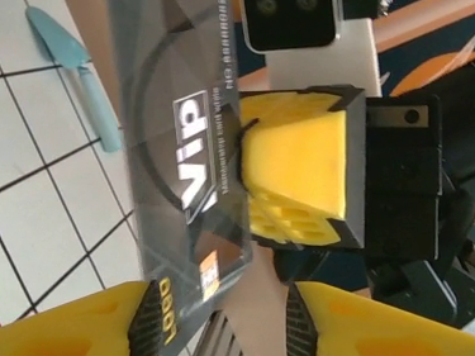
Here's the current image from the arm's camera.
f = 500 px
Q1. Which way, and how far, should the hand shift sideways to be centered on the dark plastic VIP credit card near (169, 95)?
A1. About 1.2 centimetres to the left, I think.

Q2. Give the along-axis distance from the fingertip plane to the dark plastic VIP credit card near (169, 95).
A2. 3.1 centimetres forward.

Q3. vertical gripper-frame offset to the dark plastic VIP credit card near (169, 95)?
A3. Jog 2.9 centimetres up.

